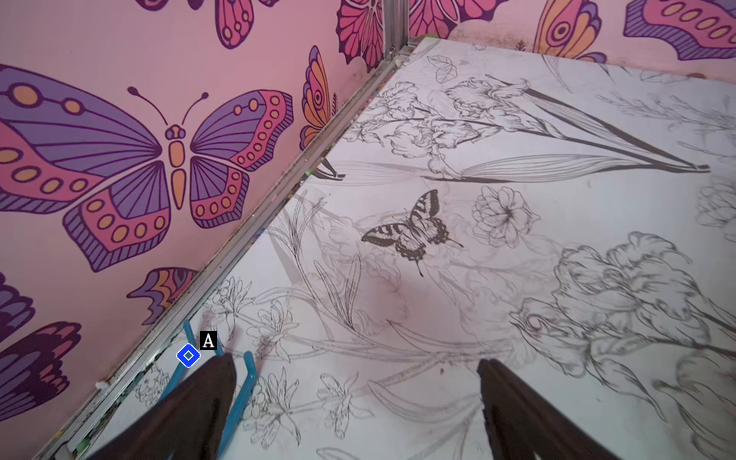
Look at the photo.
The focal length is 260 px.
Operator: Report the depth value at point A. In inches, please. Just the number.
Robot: 8.7
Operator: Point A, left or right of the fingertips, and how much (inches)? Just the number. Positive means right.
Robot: -5.7
